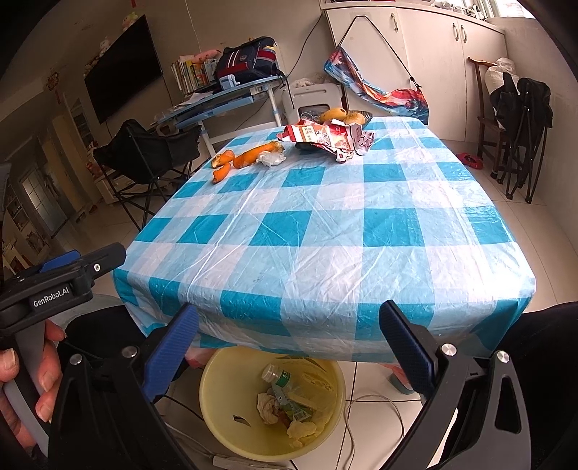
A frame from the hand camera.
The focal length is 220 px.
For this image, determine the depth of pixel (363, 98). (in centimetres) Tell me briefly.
Pixel (363, 98) sits 100.9 cm from the camera.
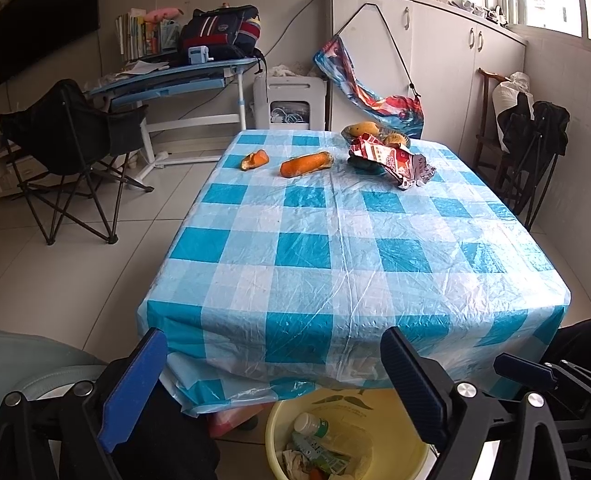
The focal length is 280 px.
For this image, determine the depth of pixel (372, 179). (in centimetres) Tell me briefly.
Pixel (372, 179) sits 43.3 cm from the camera.
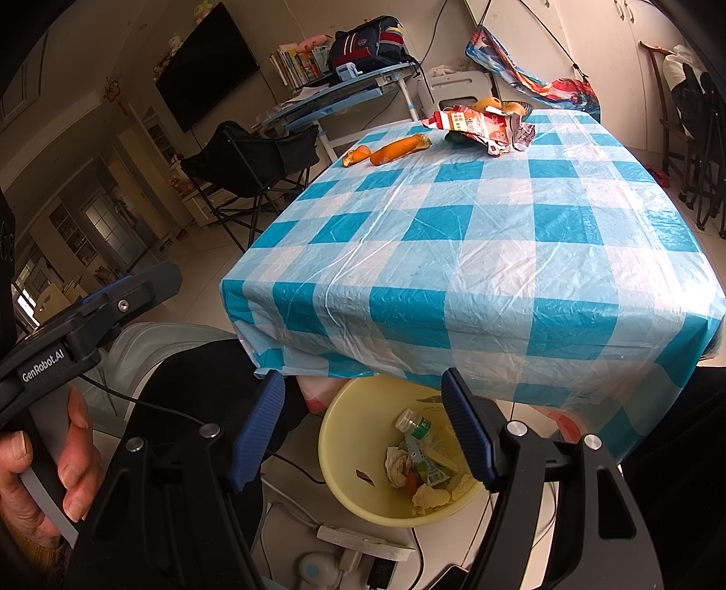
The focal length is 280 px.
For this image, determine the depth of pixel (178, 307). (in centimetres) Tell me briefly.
Pixel (178, 307) sits 156.5 cm from the camera.
